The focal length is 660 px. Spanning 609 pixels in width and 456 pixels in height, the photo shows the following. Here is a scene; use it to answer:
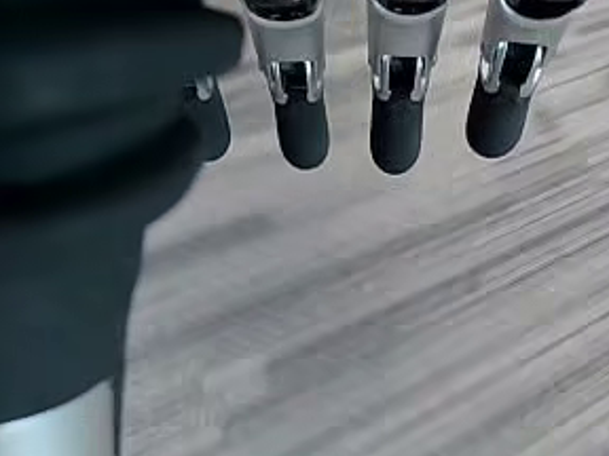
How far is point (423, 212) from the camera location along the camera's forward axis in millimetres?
581

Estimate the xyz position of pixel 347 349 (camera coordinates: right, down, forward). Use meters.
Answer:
(0.033, 0.093, 0.499)

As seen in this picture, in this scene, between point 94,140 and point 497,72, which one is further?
point 497,72

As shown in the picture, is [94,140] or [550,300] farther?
[550,300]

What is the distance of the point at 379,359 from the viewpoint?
19.71 inches

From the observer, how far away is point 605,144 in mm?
677

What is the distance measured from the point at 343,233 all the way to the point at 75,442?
19.15 inches

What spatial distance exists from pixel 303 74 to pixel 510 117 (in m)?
0.052

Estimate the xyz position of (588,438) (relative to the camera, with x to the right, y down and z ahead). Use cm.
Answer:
(23.0, 16.9, 50.5)

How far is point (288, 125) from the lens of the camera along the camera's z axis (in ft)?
0.628

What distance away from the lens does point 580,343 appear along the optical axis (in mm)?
549

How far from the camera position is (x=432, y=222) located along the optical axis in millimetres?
578

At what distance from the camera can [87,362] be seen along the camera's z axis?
0.067 metres

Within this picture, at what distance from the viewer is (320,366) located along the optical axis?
488 mm

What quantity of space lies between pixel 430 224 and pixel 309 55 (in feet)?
1.443

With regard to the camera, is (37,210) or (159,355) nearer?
(37,210)

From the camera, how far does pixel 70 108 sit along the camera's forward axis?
0.177 feet

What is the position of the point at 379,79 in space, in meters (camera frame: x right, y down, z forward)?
(0.018, -0.035, 0.166)

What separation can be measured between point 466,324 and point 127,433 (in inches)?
10.82

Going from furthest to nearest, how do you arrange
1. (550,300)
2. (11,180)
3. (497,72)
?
(550,300), (497,72), (11,180)

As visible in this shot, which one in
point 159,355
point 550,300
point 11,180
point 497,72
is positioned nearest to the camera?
point 11,180

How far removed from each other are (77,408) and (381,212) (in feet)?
1.679

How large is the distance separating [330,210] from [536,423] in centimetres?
24.1
